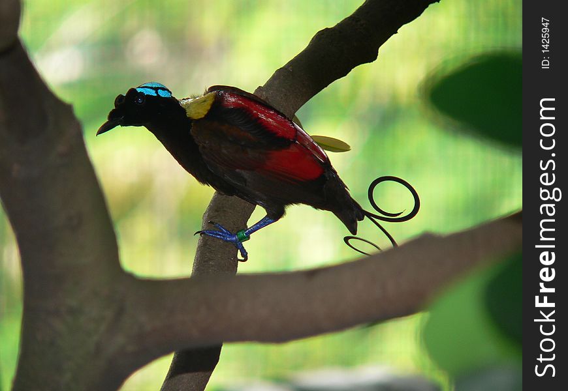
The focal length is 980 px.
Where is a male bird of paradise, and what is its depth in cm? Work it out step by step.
Position in the image: (239, 152)
Endpoints: (118, 96), (365, 215)
Size in pixels = √((365 − 118)² + (215 − 96)²) = 274 px
True size ≈ 14.5 cm
Depth = focal length × true size ÷ size in pixels = 980 × 14.5 ÷ 274 = 51.9 cm
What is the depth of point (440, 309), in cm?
34.1
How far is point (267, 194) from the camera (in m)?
0.52
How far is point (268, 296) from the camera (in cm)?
41.6
